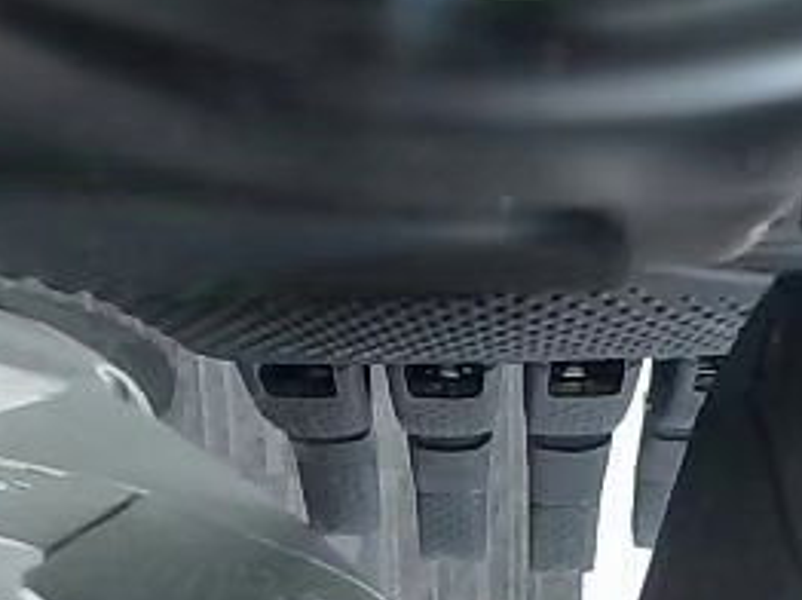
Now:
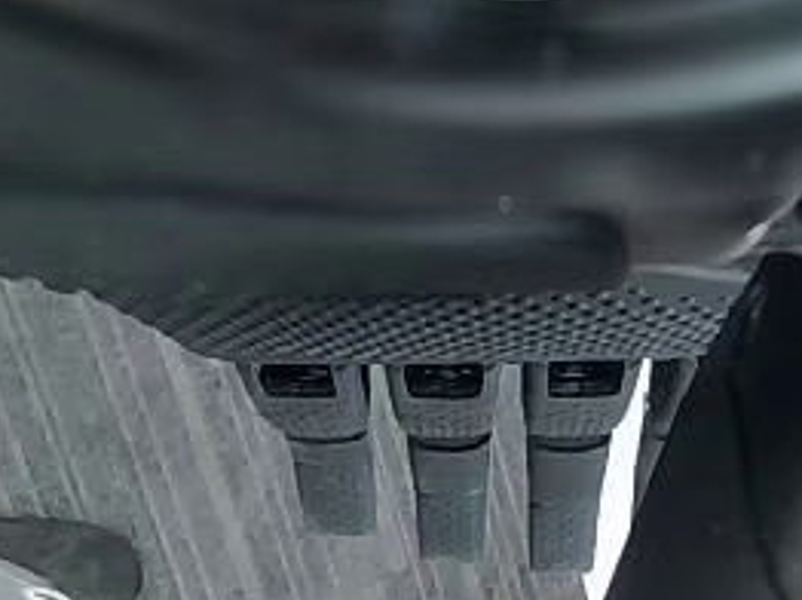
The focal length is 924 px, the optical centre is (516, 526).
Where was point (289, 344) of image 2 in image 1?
on the gripper
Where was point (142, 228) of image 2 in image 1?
on the gripper
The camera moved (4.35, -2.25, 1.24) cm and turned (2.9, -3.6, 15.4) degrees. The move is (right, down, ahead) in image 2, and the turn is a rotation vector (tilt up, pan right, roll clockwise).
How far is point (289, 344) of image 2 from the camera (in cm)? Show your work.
Same point in image 1: it moves with the camera, so can't triangulate
Depth by eye ≈ 10.5 cm
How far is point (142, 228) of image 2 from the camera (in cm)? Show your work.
Same point in image 1: it moves with the camera, so can't triangulate
Depth by eye ≈ 6.1 cm
